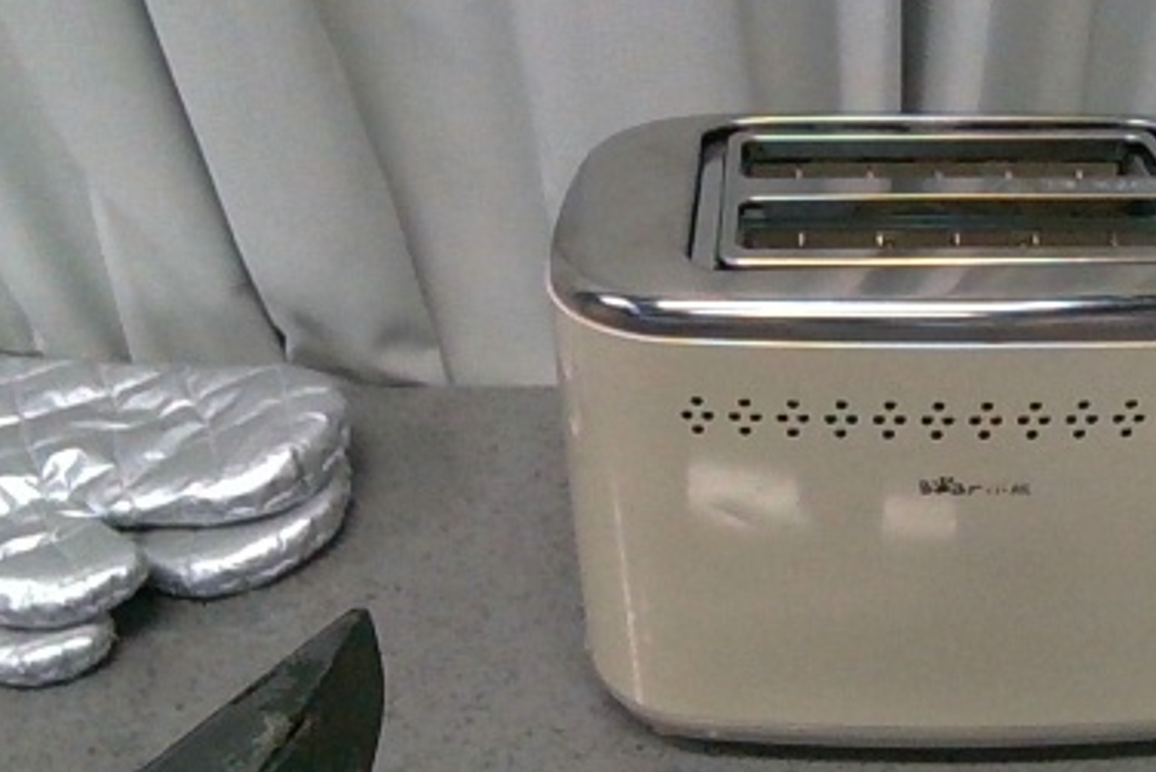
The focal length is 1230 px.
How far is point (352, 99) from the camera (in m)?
0.56
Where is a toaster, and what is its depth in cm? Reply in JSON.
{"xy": [963, 413], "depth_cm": 33.5}
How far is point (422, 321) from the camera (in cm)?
61.8
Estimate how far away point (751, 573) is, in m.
0.37
